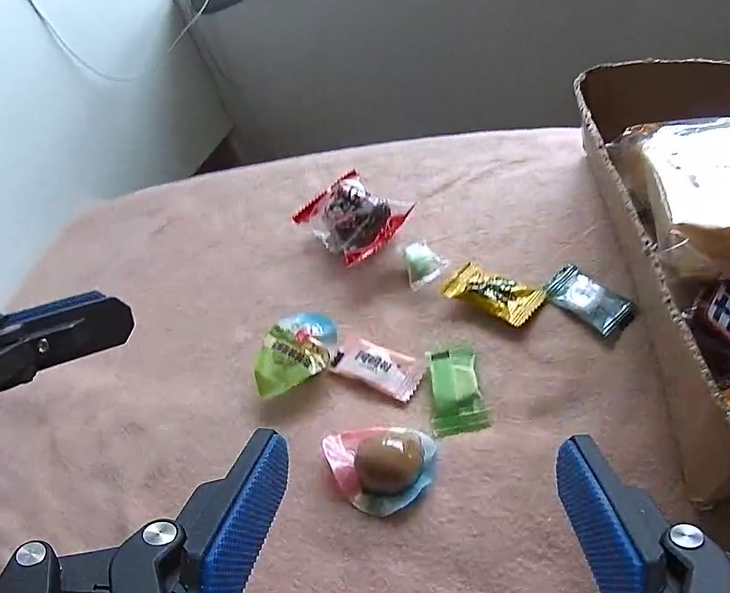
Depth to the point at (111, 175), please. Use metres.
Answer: 0.650 metres
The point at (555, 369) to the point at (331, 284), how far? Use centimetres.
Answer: 14.3 centimetres
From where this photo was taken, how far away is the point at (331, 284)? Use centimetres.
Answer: 28.7 centimetres
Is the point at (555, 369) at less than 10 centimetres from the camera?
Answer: no
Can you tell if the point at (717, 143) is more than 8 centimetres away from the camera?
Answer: yes
